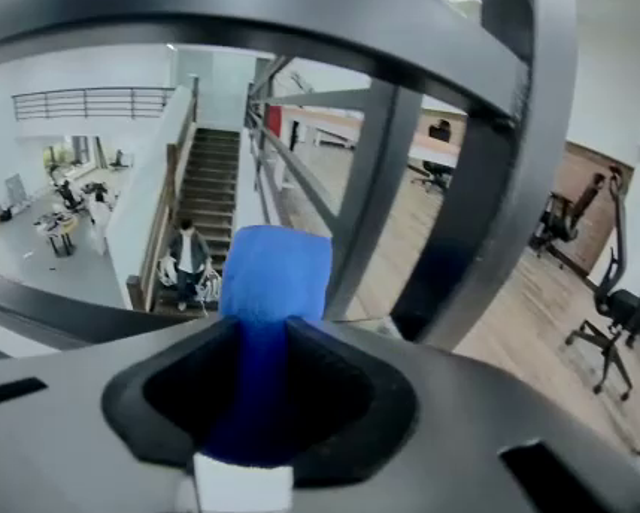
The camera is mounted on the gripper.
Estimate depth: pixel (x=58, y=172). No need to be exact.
453 centimetres

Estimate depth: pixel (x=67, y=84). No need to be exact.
242 centimetres

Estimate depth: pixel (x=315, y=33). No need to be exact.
14 centimetres

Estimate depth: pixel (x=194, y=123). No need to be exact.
433 centimetres

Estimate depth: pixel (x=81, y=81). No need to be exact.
259 centimetres

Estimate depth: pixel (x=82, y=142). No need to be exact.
582 centimetres

